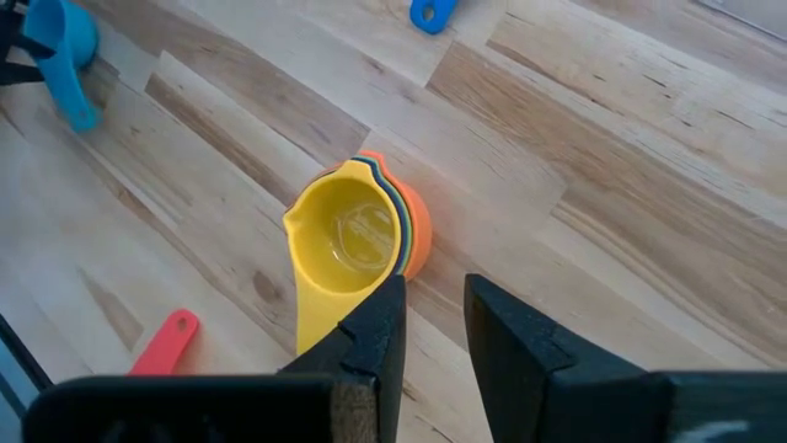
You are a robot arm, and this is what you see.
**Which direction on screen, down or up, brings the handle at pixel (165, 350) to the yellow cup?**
Up

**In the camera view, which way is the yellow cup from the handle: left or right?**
Right

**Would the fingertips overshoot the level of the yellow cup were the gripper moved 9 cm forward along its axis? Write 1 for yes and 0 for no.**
0

